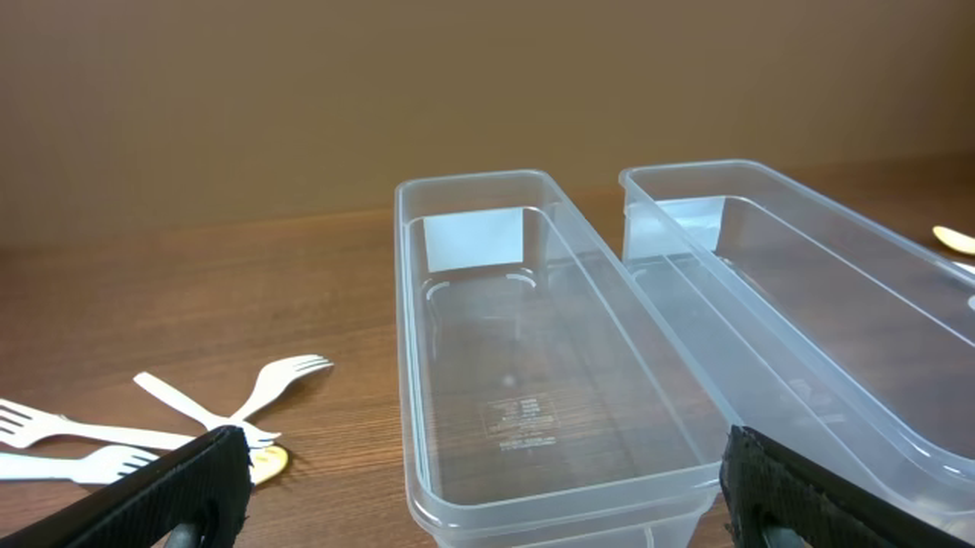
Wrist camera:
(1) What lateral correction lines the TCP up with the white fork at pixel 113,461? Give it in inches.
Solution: left: 8.7
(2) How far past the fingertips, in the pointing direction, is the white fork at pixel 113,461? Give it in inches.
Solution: 5.5
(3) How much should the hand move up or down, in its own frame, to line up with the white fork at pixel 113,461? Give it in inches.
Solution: down: 6.1
